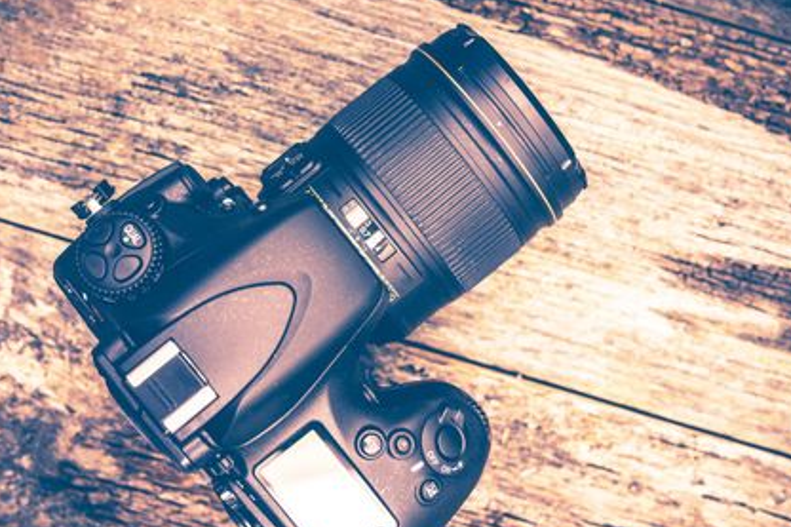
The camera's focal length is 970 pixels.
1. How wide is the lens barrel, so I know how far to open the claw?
Roughly 7.7cm.
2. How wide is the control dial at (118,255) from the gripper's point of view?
Roughly 3.0cm.
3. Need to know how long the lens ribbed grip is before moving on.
Roughly 7.9cm.
